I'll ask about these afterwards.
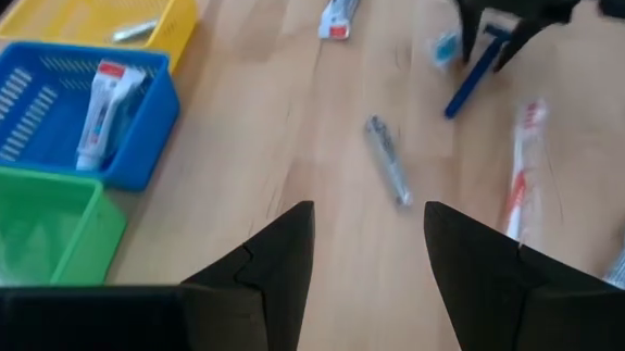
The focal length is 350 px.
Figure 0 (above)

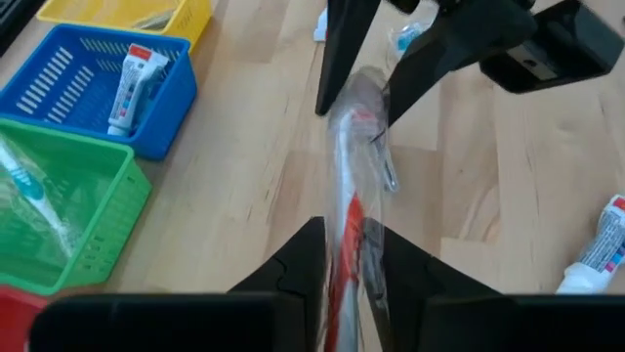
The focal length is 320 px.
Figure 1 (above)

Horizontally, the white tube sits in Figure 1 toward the right.
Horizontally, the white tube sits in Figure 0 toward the left.
